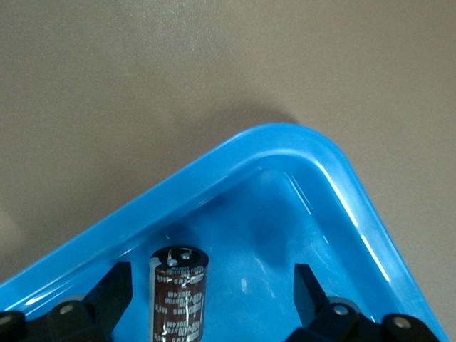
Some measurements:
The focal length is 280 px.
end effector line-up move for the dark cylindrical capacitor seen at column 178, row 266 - Left by 1.5 centimeters, up by 2.0 centimeters.
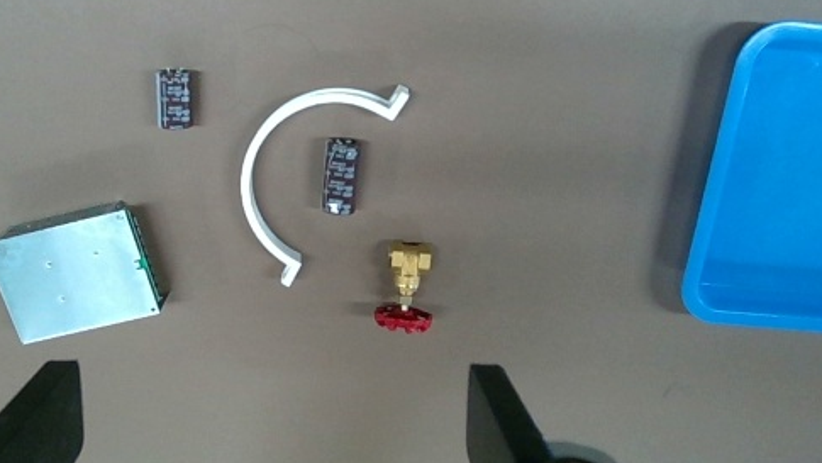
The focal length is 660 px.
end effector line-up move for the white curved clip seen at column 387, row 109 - Right by 6.8 centimeters, up by 6.3 centimeters.
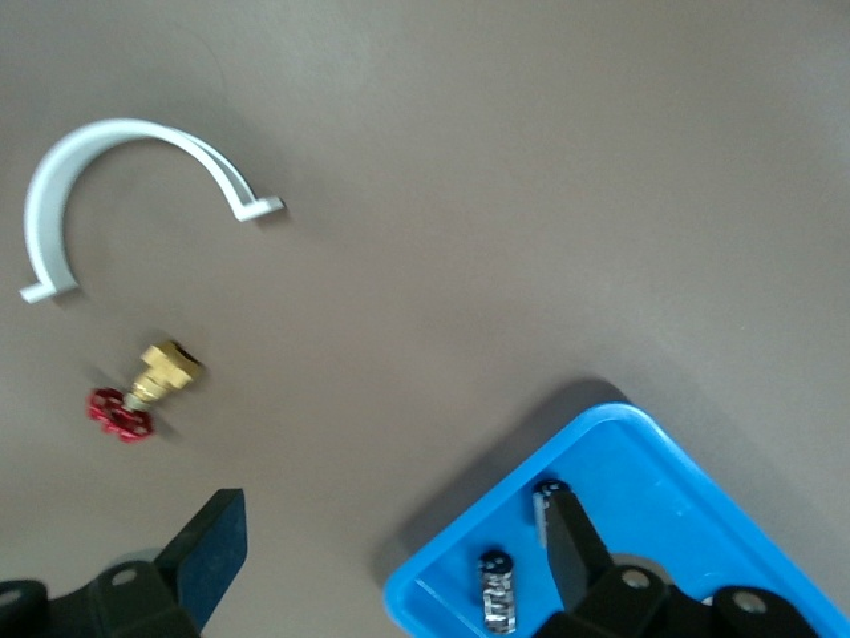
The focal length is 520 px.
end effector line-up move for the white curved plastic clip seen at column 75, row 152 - Left by 23.3 centimeters, up by 16.4 centimeters.
